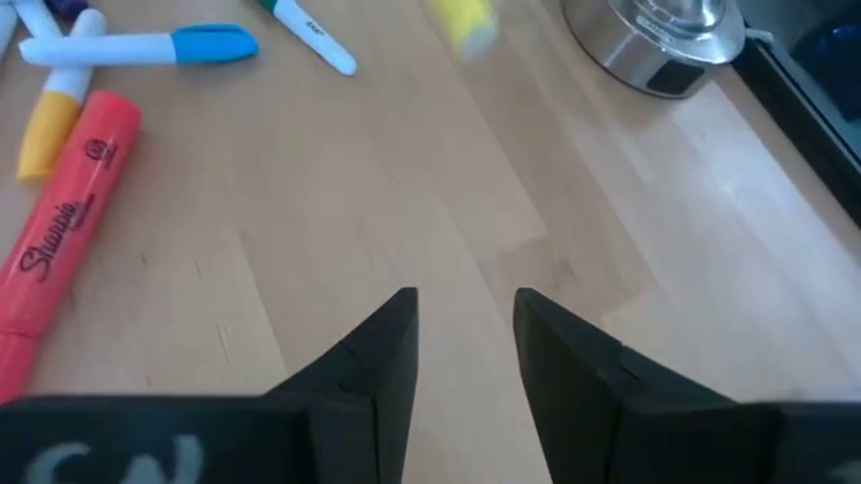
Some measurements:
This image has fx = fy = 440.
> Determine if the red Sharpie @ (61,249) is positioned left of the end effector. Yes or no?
yes
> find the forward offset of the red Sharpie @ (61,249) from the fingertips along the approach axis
about 3.8cm
